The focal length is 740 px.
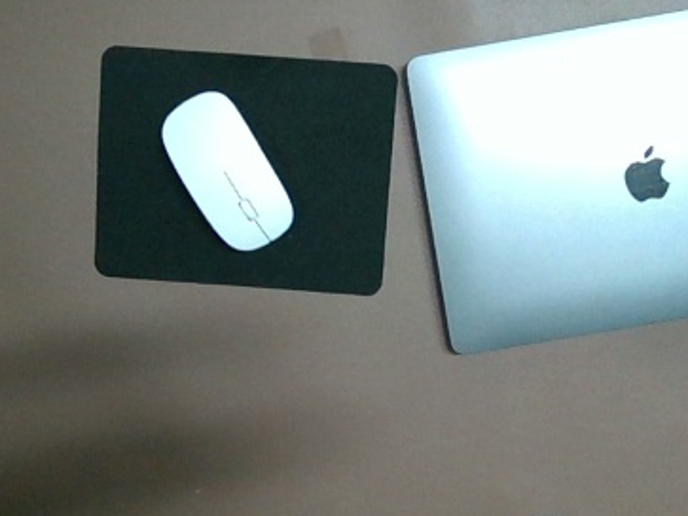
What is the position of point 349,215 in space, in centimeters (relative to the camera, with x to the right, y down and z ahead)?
(0.4, -3.0, 52.2)

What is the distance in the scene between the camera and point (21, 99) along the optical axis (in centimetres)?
52.0

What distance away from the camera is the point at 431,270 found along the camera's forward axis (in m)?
0.524

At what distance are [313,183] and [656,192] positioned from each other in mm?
240

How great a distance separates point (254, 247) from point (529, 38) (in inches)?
9.31

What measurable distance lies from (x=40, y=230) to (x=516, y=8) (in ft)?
1.213

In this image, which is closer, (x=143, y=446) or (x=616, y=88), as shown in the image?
(x=616, y=88)

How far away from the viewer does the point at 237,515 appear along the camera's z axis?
0.551 meters

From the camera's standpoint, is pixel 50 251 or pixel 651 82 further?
pixel 50 251

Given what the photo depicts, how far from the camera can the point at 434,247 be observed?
522 mm

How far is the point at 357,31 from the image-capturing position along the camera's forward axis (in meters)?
0.507

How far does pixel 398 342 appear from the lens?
53.2cm

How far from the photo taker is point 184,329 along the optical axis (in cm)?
53.6

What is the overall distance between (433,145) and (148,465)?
1.029ft

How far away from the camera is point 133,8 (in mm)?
511

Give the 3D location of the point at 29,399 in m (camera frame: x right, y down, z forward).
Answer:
(-0.232, 0.104, 0.546)

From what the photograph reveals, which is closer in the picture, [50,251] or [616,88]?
[616,88]

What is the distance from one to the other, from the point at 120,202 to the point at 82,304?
0.263 feet

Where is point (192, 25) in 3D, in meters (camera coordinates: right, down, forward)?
(-0.105, -0.161, 0.511)

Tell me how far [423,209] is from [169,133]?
0.182 metres

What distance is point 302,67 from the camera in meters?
0.511
